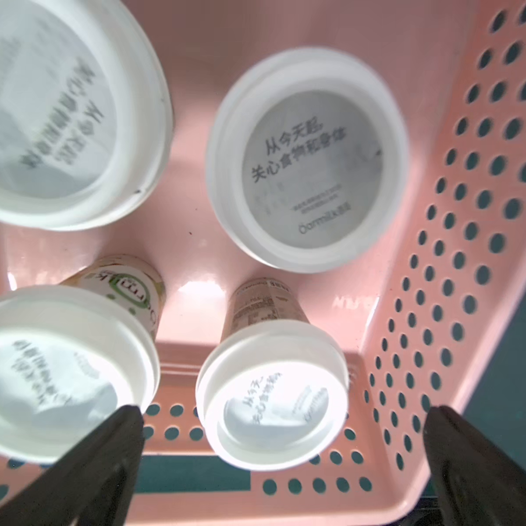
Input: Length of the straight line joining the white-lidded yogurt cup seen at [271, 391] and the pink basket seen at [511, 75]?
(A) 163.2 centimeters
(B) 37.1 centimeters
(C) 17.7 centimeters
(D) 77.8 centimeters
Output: C
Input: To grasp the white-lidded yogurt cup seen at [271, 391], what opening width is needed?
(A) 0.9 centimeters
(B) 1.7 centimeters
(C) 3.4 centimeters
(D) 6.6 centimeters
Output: D
